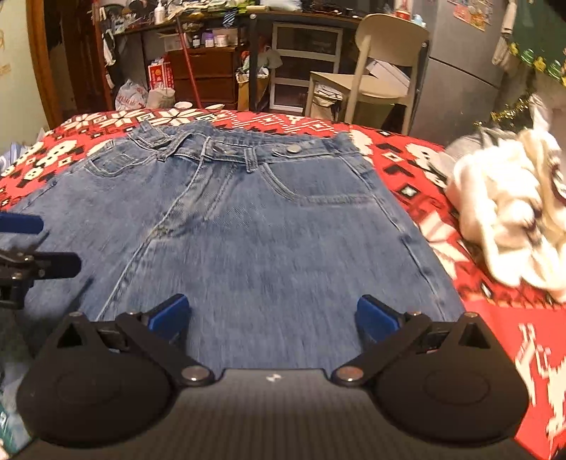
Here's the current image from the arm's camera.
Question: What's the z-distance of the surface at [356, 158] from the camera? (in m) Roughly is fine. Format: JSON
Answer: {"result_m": 0.30}

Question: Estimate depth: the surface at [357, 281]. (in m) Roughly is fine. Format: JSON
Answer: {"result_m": 0.18}

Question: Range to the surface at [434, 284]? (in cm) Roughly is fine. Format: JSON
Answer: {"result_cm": 18}

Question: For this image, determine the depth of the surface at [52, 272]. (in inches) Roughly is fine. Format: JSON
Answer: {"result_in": 5}

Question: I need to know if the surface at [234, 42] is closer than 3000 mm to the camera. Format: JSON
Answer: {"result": true}

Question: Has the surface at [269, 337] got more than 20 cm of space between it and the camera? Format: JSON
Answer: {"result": false}

